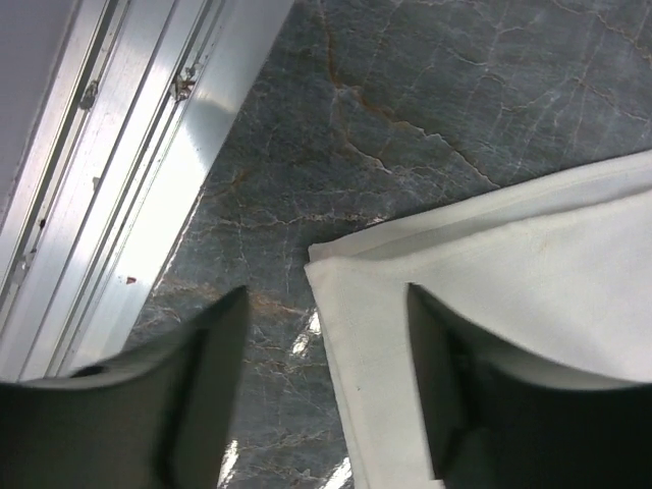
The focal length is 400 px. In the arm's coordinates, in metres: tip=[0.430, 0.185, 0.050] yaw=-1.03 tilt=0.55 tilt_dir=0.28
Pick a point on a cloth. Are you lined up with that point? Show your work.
Cloth: pixel (542, 260)
Where the gripper would land: (315, 258)
Offset right in the image ≈ 0.118 m
Offset up in the image ≈ -0.009 m
Image right, in the arm's axes = (cos(yaw), sin(yaw)) = (cos(-1.03), sin(-1.03)) = (0.515, -0.857)
Image up, in the arm's axes = (-sin(yaw), cos(yaw)) = (0.857, 0.515)
Move = offset right × image right + offset up × image up = 0.118 × (0.515, -0.857) + (-0.009) × (0.857, 0.515) = (0.053, -0.106) m
Goal = tip + move = (0.430, 0.185) + (0.053, -0.106) = (0.483, 0.079) m
Length of the move = √(0.053² + (-0.106)²) = 0.119 m
Lined up (within 0.02 m)? 0.119 ≥ 0.02, so no
